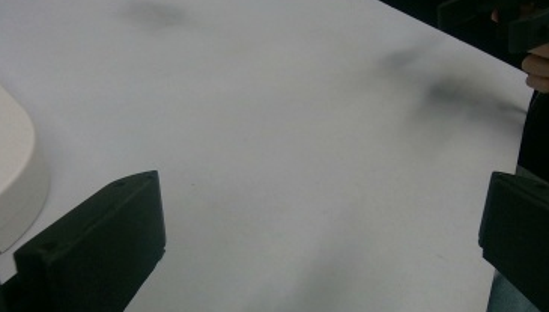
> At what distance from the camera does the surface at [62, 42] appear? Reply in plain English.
Measured from the camera, the surface at [62, 42] is 0.25 m away.
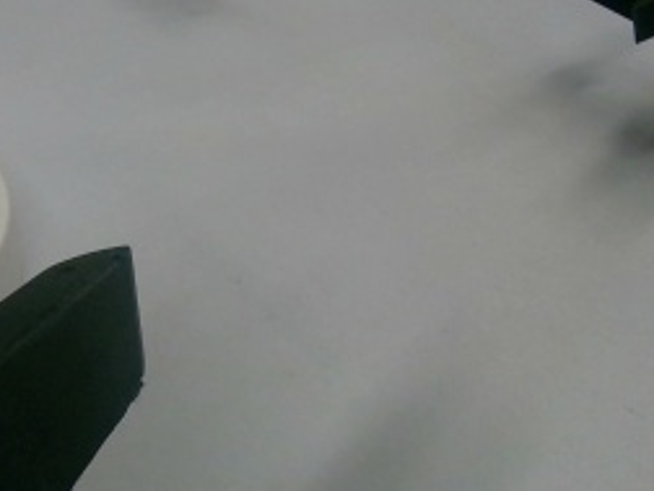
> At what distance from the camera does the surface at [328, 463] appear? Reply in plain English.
Measured from the camera, the surface at [328, 463] is 0.17 m away.
